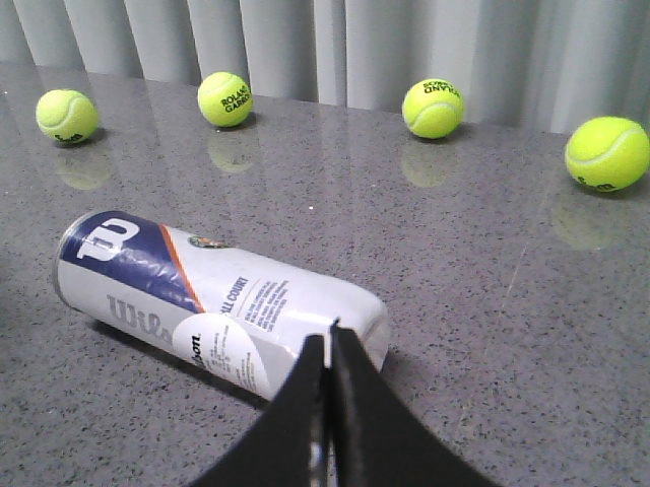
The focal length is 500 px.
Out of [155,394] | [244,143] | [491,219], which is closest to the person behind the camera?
[155,394]

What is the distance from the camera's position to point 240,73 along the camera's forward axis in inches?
30.87

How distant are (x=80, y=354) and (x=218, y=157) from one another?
0.990ft

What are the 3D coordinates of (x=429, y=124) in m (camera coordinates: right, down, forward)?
(0.120, -0.120, 0.559)

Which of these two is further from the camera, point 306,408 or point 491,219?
point 491,219

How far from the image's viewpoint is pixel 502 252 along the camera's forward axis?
401 millimetres

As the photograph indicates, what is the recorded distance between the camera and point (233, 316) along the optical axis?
0.834 ft

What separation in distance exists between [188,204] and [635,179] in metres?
0.413

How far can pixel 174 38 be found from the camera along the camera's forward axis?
2.682 ft

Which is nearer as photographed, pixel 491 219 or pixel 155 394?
pixel 155 394

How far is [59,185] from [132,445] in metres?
0.360

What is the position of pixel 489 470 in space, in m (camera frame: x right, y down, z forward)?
(0.083, 0.119, 0.252)

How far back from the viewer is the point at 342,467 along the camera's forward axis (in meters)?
0.090

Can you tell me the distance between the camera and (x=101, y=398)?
0.988ft

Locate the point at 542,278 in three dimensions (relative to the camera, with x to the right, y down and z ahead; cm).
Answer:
(16.3, 3.4, 37.1)

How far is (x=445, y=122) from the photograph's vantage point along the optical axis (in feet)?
1.835

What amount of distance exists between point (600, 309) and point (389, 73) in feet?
1.410

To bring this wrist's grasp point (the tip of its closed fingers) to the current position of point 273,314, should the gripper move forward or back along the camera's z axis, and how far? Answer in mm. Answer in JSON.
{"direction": "forward", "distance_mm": 131}

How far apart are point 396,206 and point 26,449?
1.095 feet

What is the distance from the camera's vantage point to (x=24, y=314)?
1.208 feet

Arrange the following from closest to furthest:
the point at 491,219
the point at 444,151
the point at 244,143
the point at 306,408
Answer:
1. the point at 306,408
2. the point at 491,219
3. the point at 444,151
4. the point at 244,143

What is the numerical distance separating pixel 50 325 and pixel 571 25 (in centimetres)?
58.0

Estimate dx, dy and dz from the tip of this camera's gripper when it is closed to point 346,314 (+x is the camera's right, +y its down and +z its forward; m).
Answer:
(0.009, 0.008, 0.126)

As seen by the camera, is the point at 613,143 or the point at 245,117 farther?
the point at 245,117

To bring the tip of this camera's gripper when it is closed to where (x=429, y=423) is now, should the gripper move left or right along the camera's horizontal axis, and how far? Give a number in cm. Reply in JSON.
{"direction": "right", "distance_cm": 5.6}

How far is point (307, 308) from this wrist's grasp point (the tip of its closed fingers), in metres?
0.129

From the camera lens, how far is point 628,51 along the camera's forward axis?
1.765 feet
